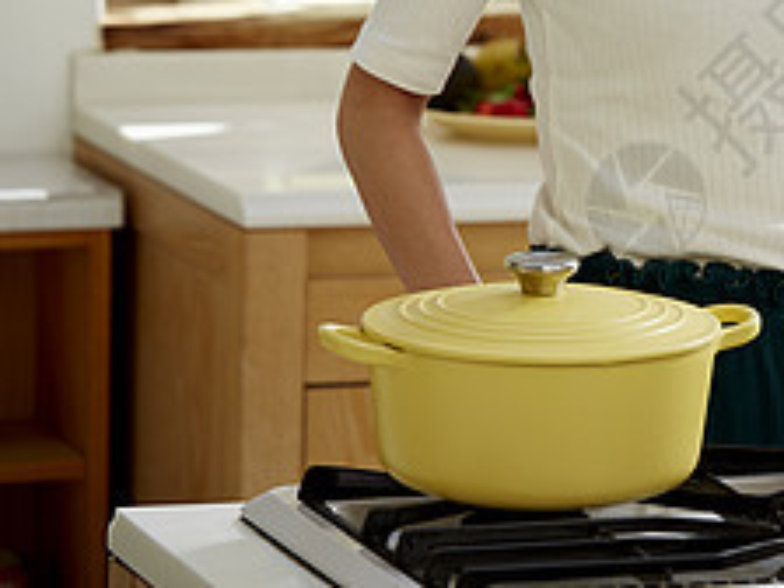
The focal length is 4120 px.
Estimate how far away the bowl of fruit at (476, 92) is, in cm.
539.1
